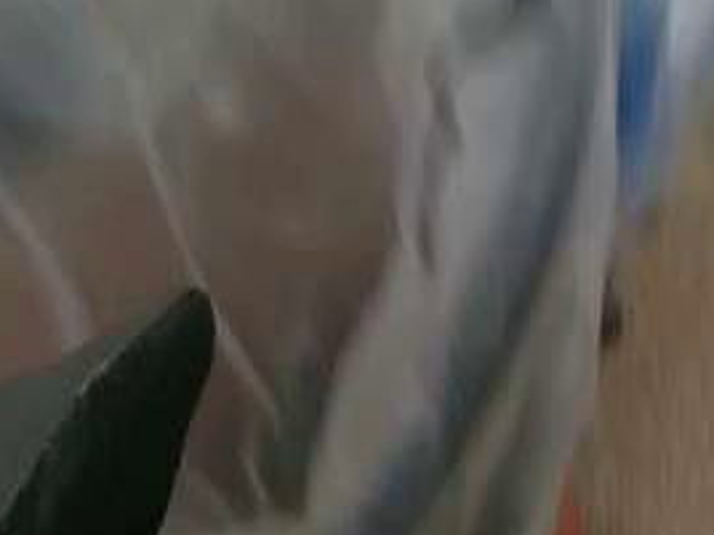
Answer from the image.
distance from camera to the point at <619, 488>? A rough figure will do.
I'd estimate 378 mm.
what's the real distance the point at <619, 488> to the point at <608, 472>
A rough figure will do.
Approximately 8 mm.
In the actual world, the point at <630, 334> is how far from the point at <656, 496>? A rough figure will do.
Roughly 66 mm in a straight line.
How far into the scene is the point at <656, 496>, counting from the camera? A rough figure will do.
Estimated at 371 mm.
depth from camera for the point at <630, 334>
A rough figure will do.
411 mm, roughly.
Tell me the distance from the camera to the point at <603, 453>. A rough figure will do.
It's about 388 mm away.
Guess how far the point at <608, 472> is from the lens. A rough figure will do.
Roughly 383 mm.
